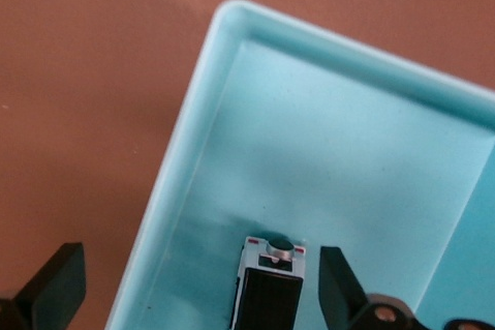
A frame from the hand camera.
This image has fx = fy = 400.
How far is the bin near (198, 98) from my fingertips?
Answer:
The bin near (198, 98) is 10.9cm away.
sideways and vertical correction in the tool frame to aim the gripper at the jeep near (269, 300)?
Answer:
It's 3.9cm right and 9.3cm down.
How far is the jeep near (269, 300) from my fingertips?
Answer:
The jeep near (269, 300) is 15.4cm away.
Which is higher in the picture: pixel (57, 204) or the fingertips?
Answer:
In the picture, pixel (57, 204) appears higher than the fingertips.
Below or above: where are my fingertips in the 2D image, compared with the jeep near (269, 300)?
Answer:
In the 2D image, the fingertips are above the jeep near (269, 300).
